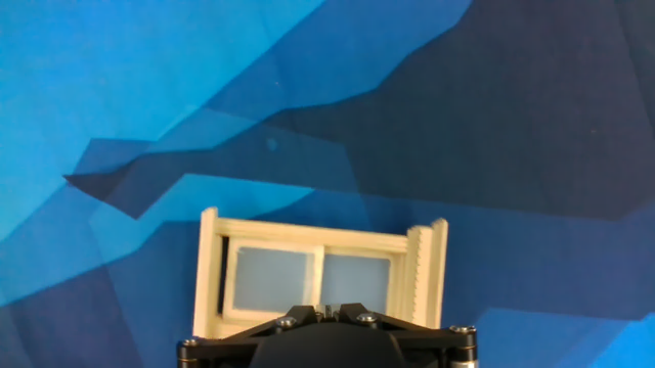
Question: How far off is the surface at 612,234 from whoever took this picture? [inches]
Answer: 12

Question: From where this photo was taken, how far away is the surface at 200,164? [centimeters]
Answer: 29

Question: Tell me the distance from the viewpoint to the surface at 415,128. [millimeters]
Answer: 294

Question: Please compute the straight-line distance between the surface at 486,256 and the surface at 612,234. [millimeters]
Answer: 83

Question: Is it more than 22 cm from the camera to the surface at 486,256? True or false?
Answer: true

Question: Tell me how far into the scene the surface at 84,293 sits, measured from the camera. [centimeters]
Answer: 30

